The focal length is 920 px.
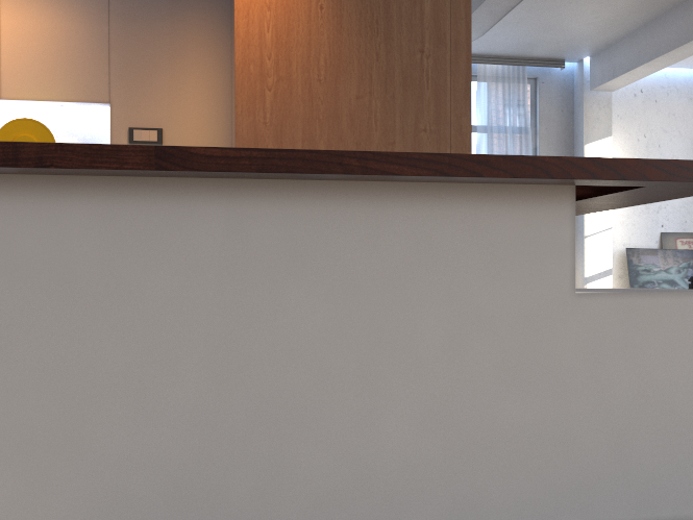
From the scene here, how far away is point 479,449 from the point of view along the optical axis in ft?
6.81

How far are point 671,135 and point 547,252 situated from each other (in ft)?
43.6

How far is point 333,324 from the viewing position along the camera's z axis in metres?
2.03

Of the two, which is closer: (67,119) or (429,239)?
(429,239)

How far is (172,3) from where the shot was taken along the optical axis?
4.62 m

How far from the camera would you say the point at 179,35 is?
4.63 meters

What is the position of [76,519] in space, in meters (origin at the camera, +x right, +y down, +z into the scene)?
(-0.56, 0.54, 1.95)

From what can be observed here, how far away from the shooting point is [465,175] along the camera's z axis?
196 cm

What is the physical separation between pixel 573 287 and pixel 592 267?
475 inches

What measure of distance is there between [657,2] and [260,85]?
324 inches

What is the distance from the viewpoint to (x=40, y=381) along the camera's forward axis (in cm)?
194

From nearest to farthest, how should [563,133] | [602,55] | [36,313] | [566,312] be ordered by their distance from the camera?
[36,313] → [566,312] → [602,55] → [563,133]

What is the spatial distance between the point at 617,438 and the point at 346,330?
27.4 inches

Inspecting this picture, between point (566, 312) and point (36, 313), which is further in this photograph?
point (566, 312)

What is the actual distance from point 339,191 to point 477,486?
0.74 meters

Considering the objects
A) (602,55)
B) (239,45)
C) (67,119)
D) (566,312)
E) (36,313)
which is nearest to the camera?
(36,313)

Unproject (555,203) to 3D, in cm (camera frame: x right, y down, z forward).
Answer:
(49, -13, 211)

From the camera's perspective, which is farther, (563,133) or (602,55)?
(563,133)

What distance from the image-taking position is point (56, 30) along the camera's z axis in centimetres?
454

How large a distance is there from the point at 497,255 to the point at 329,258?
0.38 m

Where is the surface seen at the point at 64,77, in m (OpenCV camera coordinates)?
(-1.34, -0.87, 4.54)

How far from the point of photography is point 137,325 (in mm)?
1971

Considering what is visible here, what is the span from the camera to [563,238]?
2114mm
